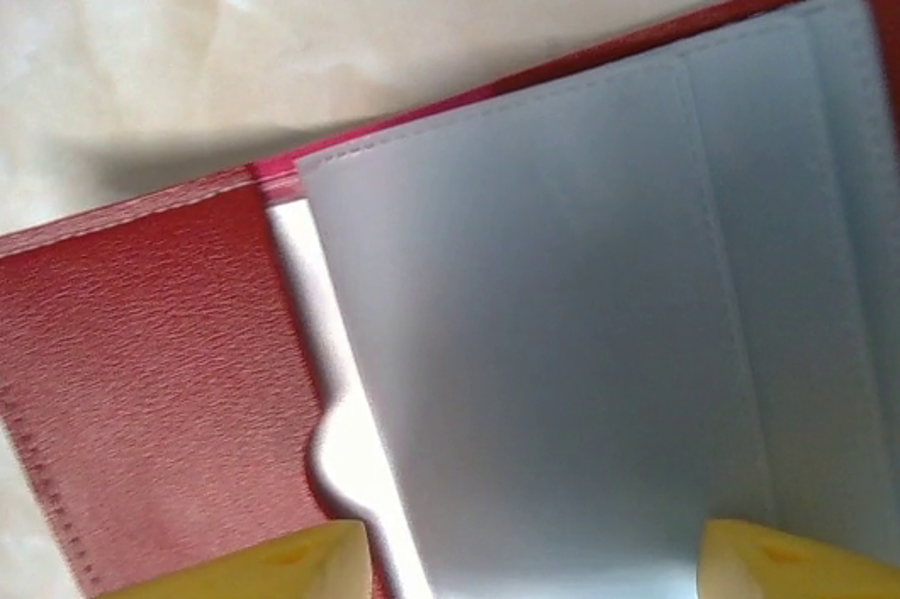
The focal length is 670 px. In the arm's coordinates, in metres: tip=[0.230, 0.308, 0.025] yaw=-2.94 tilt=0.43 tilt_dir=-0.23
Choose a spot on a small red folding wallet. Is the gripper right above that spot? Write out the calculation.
Small red folding wallet: at (150, 370)
Spot straight below the gripper: (556, 519)
Gap right in the image ≈ -0.070 m
Gap up in the image ≈ 0.017 m
Image right, in the arm's axes = (cos(yaw), sin(yaw)) = (cos(-2.94), sin(-2.94)) = (-0.980, -0.200)
Image up, in the arm's axes = (-sin(yaw), cos(yaw)) = (0.200, -0.980)
Move = gap right * image right + gap up * image up = -0.070 * (-0.980, -0.200) + 0.017 * (0.200, -0.980) = (0.072, -0.003) m
Target = tip + move = (0.230, 0.308) + (0.072, -0.003) = (0.302, 0.305) m
Distance to move = sqrt(0.072^2 + (-0.003)^2) = 0.072 m
Lined up (within 0.02 m)? 0.072 >= 0.02, so no
